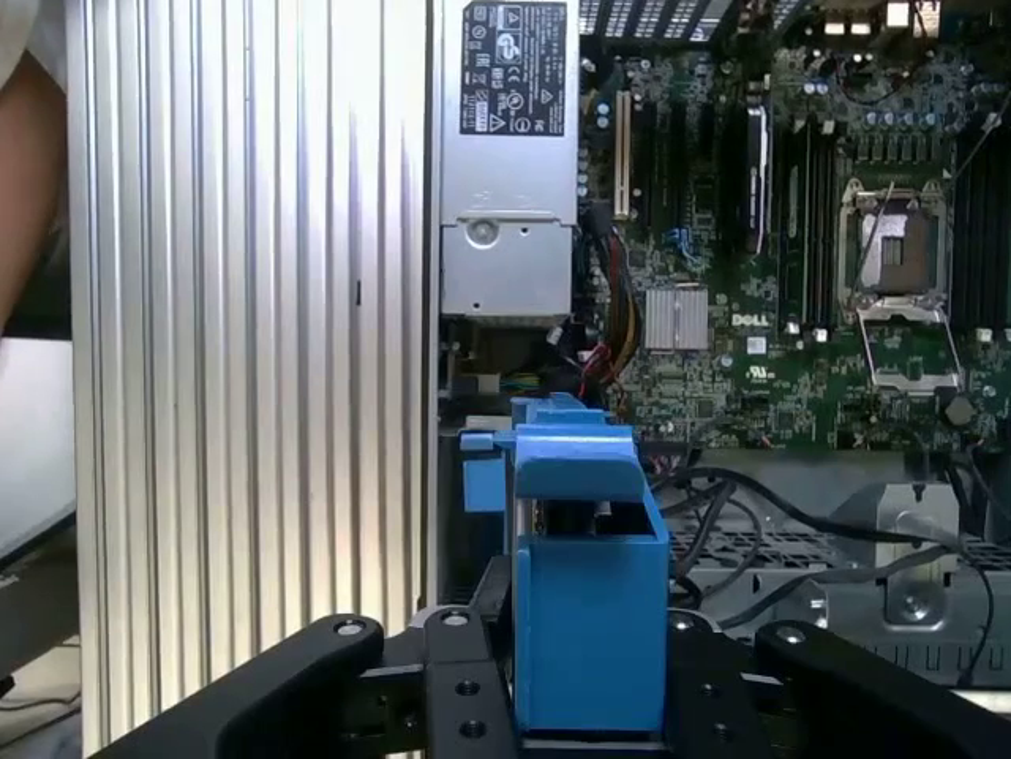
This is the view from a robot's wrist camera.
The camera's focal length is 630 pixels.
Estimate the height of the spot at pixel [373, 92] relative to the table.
Its height is 0.0 cm.

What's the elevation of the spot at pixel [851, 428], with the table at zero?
It's 2.4 cm up.

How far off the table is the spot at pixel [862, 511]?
It's 8.9 cm up.

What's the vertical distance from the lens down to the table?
The camera is at 46.5 cm.

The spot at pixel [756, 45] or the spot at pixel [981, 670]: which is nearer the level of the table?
It's the spot at pixel [756, 45].

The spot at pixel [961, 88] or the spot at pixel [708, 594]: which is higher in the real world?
The spot at pixel [708, 594] is higher.

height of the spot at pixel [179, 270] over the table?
Its height is 0.0 cm.

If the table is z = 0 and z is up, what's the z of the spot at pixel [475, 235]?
It's 16.4 cm up.

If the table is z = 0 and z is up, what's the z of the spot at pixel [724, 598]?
Its height is 9.7 cm.

